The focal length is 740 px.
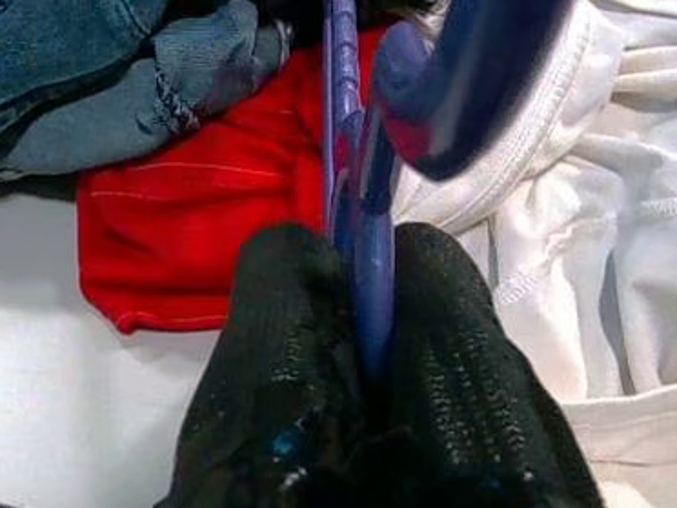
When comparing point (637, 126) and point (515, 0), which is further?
point (637, 126)

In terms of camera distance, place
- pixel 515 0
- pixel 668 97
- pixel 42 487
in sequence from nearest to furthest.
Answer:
pixel 515 0 < pixel 42 487 < pixel 668 97

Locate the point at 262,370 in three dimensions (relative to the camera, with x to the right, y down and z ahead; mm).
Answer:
(-7, 10, 65)

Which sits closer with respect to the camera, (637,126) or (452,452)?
(452,452)

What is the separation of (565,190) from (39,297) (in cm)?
18.1

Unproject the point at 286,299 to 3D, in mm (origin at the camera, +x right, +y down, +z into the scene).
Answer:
(-5, 4, 72)

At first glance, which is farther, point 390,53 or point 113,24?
point 113,24

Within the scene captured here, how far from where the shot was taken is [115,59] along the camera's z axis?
253 mm

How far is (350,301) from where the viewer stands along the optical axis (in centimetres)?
7.6

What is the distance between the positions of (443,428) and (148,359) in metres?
0.20

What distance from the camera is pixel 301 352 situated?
6.6 cm

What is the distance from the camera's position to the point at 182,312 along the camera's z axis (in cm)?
25.4

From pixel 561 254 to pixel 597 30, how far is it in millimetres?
84

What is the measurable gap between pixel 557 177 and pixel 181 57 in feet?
0.44

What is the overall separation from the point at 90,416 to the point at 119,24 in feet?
0.43

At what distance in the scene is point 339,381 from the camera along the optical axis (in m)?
0.07

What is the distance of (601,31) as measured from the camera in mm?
248

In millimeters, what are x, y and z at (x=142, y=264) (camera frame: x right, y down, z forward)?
(-67, 4, 249)

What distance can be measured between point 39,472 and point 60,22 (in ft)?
0.48

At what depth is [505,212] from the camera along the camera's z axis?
231 mm

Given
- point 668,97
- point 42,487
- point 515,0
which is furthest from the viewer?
point 668,97

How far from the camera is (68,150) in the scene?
262mm

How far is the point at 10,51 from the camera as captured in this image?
24.7cm
